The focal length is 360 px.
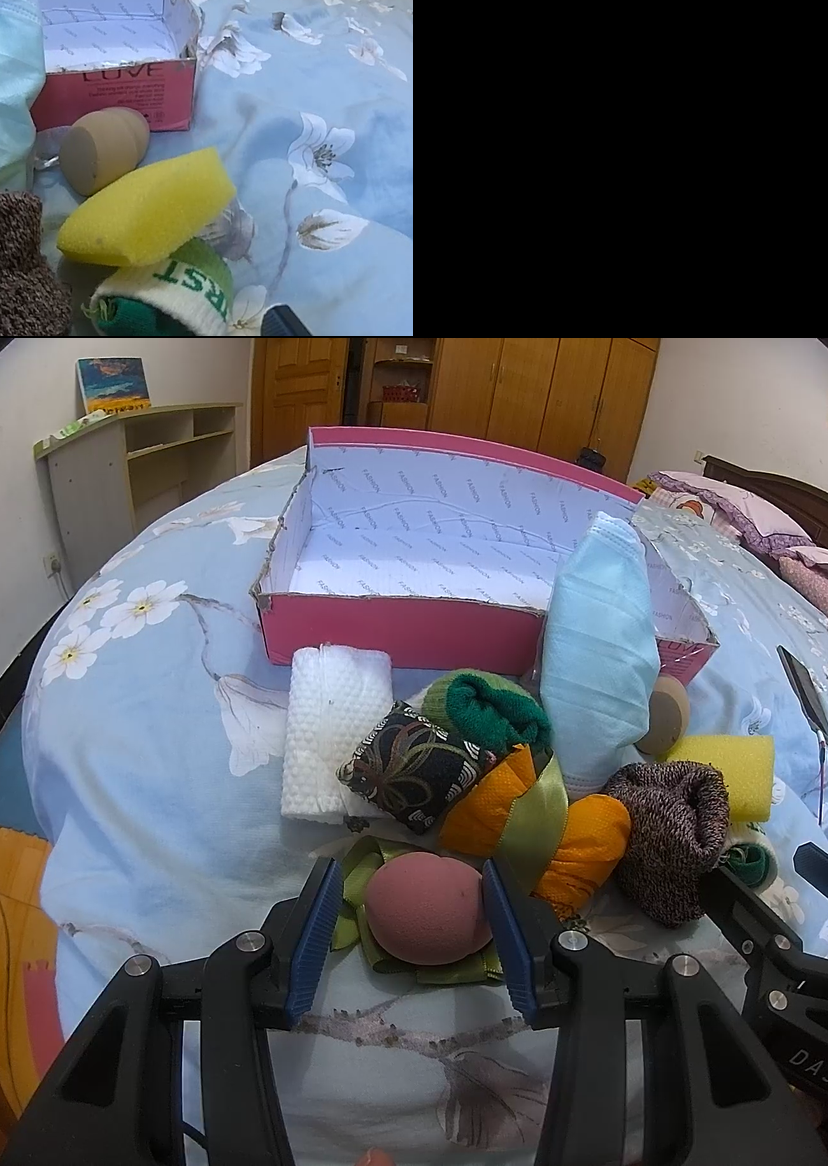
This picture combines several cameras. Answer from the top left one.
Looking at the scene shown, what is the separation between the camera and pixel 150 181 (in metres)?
0.134

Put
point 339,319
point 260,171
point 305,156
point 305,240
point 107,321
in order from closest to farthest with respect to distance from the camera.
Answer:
point 107,321 < point 339,319 < point 305,240 < point 260,171 < point 305,156

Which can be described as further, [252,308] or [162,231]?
[252,308]

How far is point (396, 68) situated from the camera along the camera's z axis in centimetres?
38.2

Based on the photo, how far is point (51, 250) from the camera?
15.9cm

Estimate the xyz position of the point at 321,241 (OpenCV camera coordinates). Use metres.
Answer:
(0.063, 0.037, 0.182)

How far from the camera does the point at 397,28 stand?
56.4 centimetres

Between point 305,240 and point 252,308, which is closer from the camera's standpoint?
point 252,308

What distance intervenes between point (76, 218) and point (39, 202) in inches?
1.16

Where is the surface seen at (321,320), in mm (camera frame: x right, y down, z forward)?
(57, 68, 153)

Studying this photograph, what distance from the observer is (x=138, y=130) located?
188 millimetres

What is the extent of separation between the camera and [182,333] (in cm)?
11.4

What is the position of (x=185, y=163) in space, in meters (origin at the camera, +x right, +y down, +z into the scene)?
(-0.008, -0.002, 0.140)

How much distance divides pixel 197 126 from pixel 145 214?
11.1 centimetres

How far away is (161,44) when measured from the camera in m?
0.298

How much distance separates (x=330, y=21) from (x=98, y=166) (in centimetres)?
40.5

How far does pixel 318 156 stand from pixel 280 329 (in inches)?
6.16

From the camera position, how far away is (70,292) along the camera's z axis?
0.469ft

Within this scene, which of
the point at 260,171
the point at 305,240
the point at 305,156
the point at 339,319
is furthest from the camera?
the point at 305,156

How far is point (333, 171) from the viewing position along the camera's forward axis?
0.241 meters

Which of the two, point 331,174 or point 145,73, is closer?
point 145,73

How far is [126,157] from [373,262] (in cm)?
14.6

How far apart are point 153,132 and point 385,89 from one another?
24.0 cm
